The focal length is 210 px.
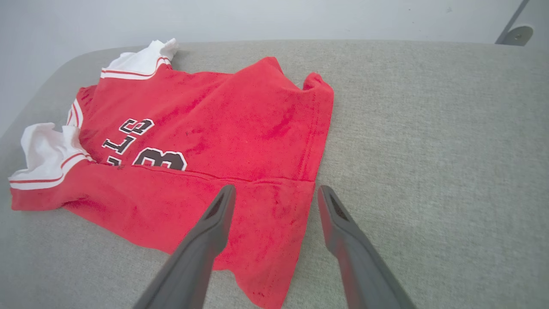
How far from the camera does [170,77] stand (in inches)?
11.95

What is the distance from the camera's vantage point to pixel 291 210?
0.178 meters

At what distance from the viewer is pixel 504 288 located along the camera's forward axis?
13.7cm

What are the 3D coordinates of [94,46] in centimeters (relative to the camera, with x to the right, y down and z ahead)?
(-64.1, -38.7, 73.8)

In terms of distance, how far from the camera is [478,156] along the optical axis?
181 mm

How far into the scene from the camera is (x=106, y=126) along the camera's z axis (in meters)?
0.297

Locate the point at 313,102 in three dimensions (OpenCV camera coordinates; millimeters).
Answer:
(40, -50, 207)

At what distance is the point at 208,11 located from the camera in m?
0.495

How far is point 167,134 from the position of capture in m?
0.254

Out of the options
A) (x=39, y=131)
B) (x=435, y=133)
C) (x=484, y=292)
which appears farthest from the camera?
(x=39, y=131)

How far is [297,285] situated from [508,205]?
7.09 inches

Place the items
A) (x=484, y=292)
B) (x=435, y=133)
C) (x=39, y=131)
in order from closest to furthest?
(x=484, y=292) < (x=435, y=133) < (x=39, y=131)

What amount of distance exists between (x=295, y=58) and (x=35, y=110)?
58.3 centimetres

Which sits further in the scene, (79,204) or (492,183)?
(79,204)

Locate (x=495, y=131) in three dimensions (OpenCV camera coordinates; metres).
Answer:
(0.208, -0.021, 0.188)

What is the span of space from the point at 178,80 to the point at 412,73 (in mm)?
301

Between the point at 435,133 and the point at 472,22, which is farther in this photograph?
the point at 472,22

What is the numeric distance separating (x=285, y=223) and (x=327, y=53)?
0.755 feet

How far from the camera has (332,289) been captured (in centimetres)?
16.3

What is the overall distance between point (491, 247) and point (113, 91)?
0.481m

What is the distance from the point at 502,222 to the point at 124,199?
0.342 m

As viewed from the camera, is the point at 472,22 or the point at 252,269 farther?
the point at 472,22

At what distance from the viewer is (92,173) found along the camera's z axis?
0.236 m
